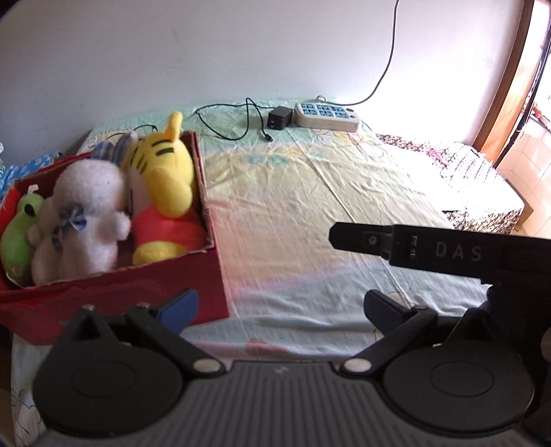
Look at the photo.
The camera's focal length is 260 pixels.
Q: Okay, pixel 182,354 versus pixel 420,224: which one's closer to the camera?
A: Pixel 182,354.
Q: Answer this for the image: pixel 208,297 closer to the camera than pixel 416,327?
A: No.
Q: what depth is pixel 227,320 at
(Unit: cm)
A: 26.6 centimetres.
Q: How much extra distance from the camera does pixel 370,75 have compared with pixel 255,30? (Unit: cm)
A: 18.4 centimetres.
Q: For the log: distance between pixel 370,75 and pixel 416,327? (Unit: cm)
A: 85.8 centimetres.
